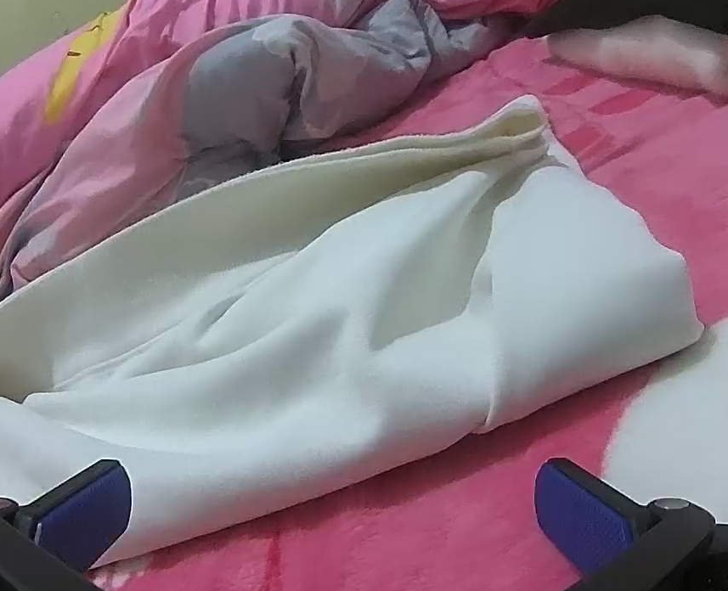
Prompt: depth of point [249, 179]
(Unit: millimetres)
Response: 282 millimetres.

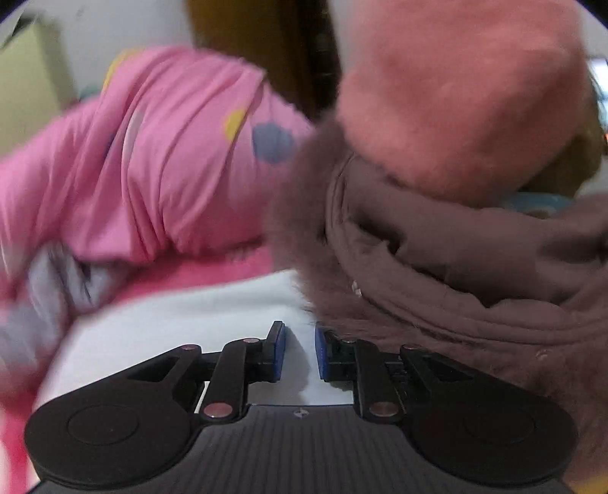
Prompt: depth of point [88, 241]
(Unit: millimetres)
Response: 265 millimetres.

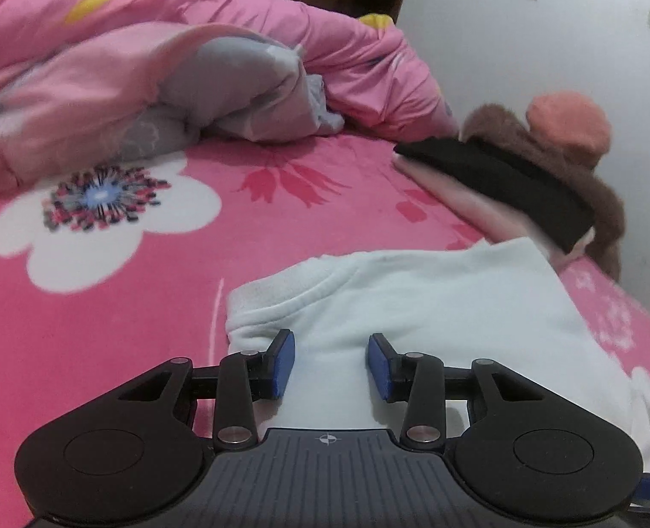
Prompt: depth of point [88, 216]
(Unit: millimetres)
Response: 216 millimetres.

